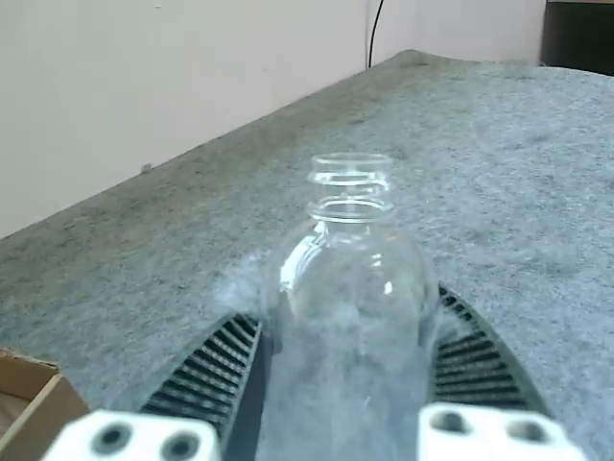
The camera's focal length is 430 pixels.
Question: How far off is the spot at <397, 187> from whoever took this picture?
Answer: About 0.389 m.

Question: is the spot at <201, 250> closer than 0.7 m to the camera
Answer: Yes.

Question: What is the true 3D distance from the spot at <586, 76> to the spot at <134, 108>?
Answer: About 0.533 m.

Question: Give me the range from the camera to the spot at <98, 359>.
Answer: About 0.277 m.

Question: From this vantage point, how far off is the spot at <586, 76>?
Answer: About 0.530 m.

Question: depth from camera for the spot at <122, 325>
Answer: About 0.299 m.

